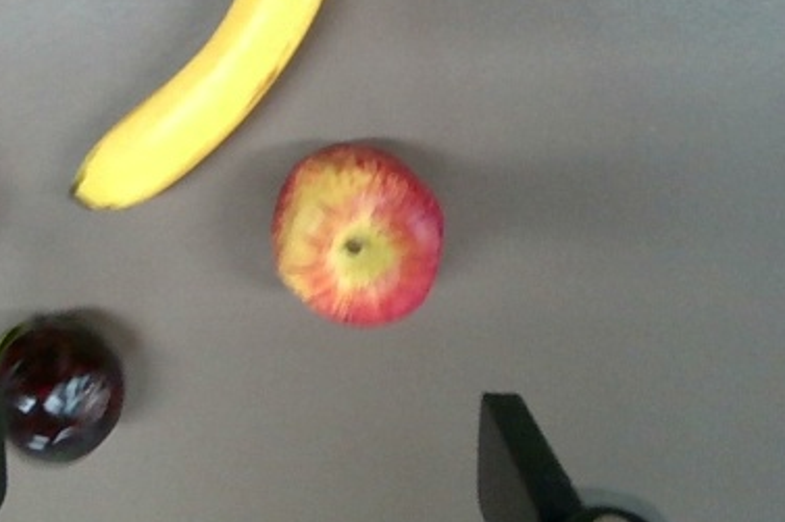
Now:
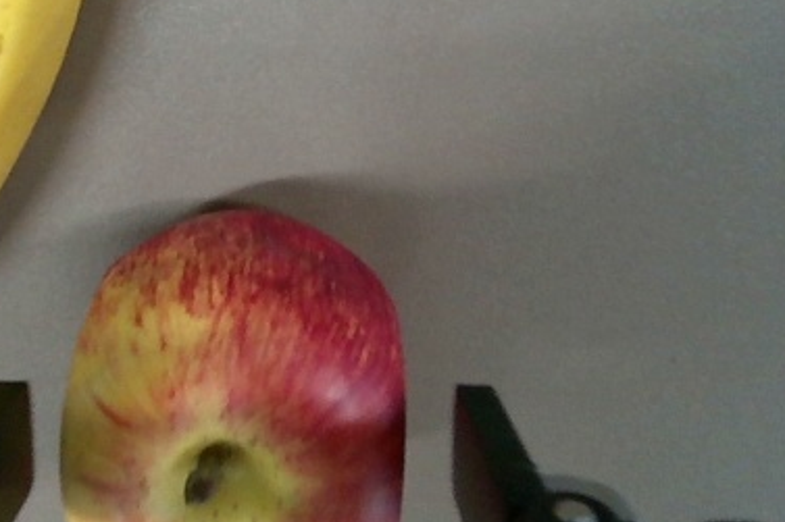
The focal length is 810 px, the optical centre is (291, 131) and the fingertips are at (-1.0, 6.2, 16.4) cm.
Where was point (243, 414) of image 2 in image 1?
[380, 216]
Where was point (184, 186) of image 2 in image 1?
[329, 133]
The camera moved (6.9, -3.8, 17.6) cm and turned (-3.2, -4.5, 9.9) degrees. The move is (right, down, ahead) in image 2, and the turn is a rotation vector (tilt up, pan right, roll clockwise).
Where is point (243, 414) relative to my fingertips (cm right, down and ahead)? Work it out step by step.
Same point in image 1: (380, 216)
Lens distortion: small
With the camera's turn undone = (380, 216) rotated by (3.2, 4.5, -9.9) degrees = (454, 149)
Shift in y = 149 − 414 = -265 px
Pixels from centre = 149 − 131 = 18 px
Depth = (focal length × move down − pixels from centre × move ahead) ÷ shift = (810 × (-3.8) − 18 × 17.6) ÷ (-265) = (-3078 − 316.8) ÷ (-265) = -3394.8 ÷ (-265) = 12.8 cm
Right of the camera = (x − centre x) × depth ÷ focal length = (243 − 291) × 12.8 ÷ 810 = -0.8 cm
Down from the camera = (y − centre y) × depth ÷ focal length = (414 − 131) × 12.8 ÷ 810 = 4.5 cm
From the fingertips = (right, down, depth) − fingertips = (-0.8, 4.5, 12.8) − (-1.0, 6.2, 16.4) = (0.2, -1.7, -3.6) cm
Between the fingers? no
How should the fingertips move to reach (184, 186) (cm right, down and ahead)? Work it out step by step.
Same point in image 1: (329, 133)
Lens distortion: small
With the camera's turn undone = (329, 133) rotated by (3.2, 4.5, -9.9) degrees = (389, 76)
Shift in x = 389 − 184 = 205 px
Pixels from centre = 389 − 291 = 98 px
Depth = (focal length × move right − pixels from centre × move ahead) ÷ shift = (810 × 6.9 − 98 × 17.6) ÷ 205 = (5589 − 1724.8) ÷ 205 = 3864.2 ÷ 205 = 18.8 cm
Right of the camera = (x − centre x) × depth ÷ focal length = (184 − 291) × 18.8 ÷ 810 = -2.5 cm
Down from the camera = (y − centre y) × depth ÷ focal length = (186 − 131) × 18.8 ÷ 810 = 1.3 cm
From the fingertips = (right, down, depth) − fingertips = (-2.5, 1.3, 18.8) − (-1.0, 6.2, 16.4) = (-1.5, -4.9, 2.4) cm
Between the fingers? no
